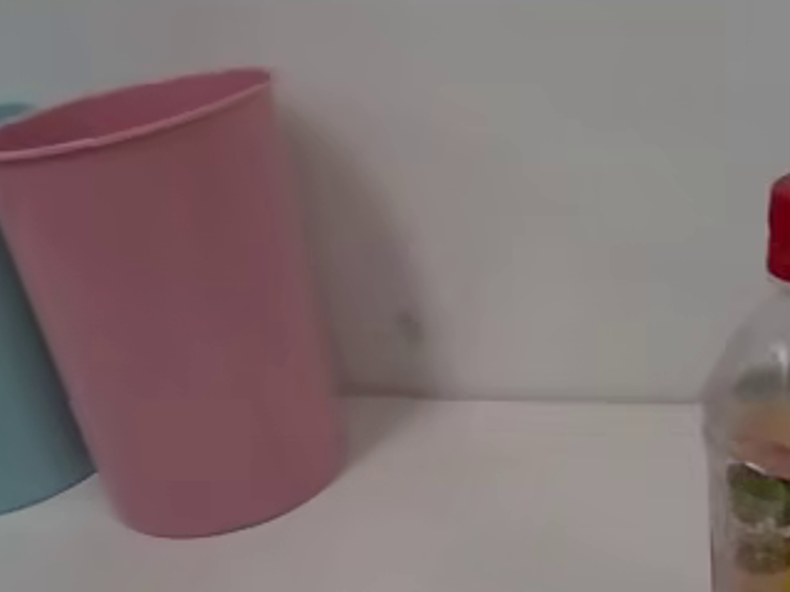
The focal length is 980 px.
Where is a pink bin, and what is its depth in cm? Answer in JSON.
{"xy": [169, 271], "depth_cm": 46.5}
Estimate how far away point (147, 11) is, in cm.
58.1
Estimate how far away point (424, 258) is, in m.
0.59
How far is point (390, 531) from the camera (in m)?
0.51
